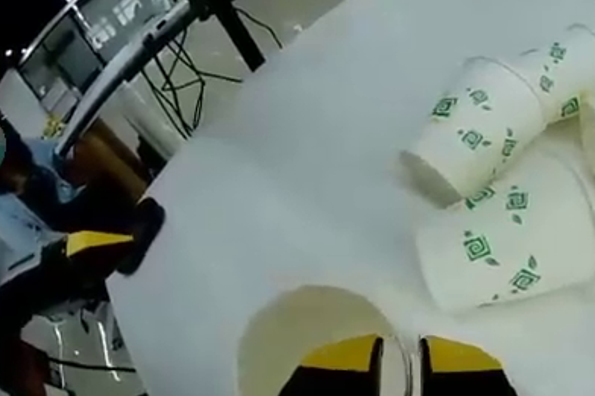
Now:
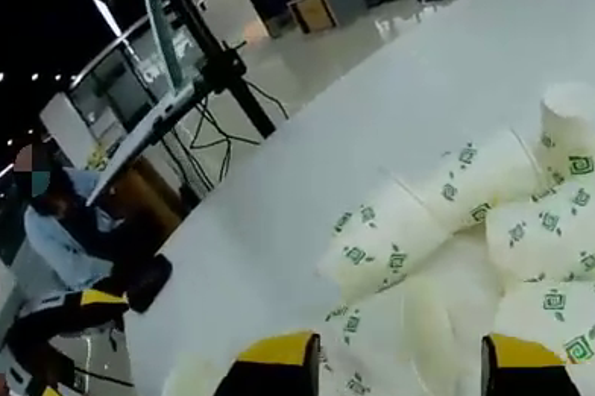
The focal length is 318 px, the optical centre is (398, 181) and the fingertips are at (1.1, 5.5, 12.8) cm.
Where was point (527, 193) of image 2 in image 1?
out of view
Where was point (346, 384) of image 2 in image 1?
[512, 278]
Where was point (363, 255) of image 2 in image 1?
[480, 139]
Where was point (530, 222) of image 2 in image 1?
out of view
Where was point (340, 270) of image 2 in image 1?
[455, 158]
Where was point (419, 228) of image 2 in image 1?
[528, 114]
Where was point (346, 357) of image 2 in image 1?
[517, 243]
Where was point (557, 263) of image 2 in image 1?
out of view
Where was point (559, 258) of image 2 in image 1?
out of view
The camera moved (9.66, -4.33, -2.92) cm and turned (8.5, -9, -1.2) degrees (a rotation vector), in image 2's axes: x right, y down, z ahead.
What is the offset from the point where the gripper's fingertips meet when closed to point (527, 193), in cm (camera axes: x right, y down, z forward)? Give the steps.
In image 1: out of view, so can't triangulate
Depth by eye ≈ 20.0 cm
Right of the camera ≈ 8.6 cm
Down from the camera ≈ 0.8 cm
Offset = (right, down, depth) - fingertips = (8.6, 0.8, 20.0) - (1.1, 5.5, 12.8) = (7.5, -4.7, 7.2) cm
Would the fingertips close on that exact spot? no
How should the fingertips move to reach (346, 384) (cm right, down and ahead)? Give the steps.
In image 1: (512, 278)
Lens distortion: too large to triangulate
Depth by eye ≈ 14.4 cm
Right of the camera ≈ -2.8 cm
Down from the camera ≈ 10.9 cm
Offset = (right, down, depth) - fingertips = (-2.8, 10.9, 14.4) - (1.1, 5.5, 12.8) = (-3.9, 5.4, 1.6) cm
Would the fingertips close on that exact spot? no
